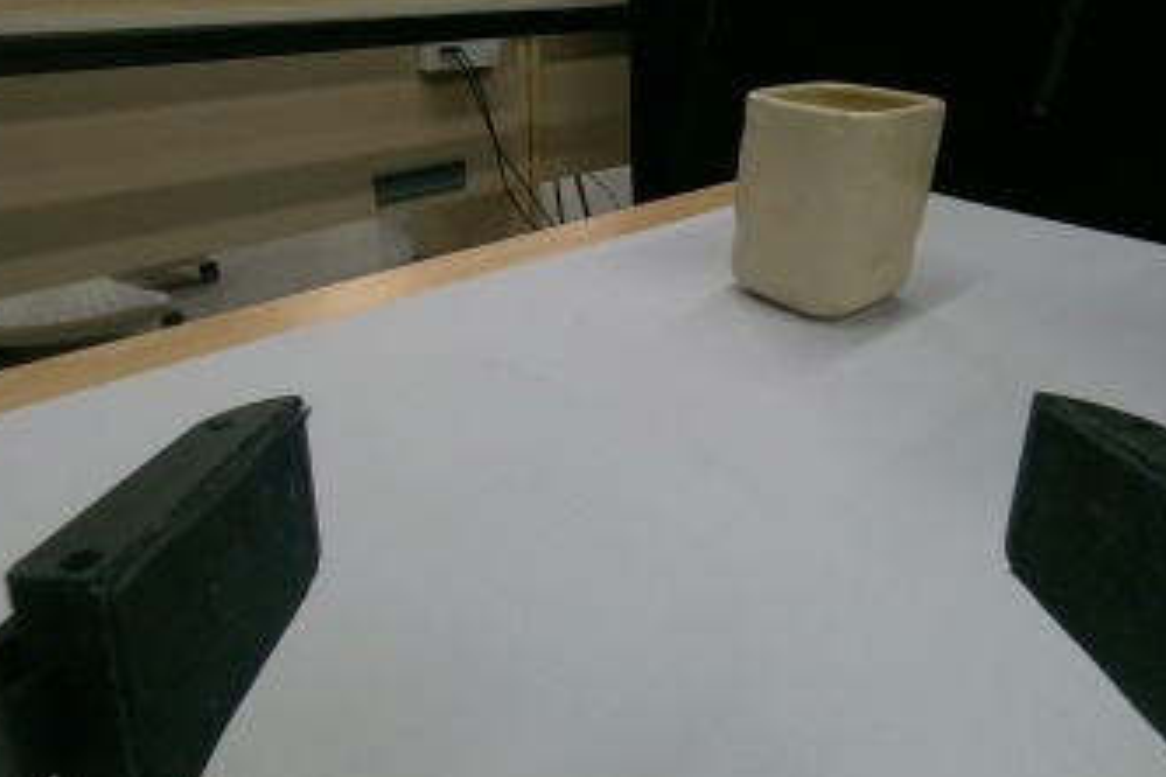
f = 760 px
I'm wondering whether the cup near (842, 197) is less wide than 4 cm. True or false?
false
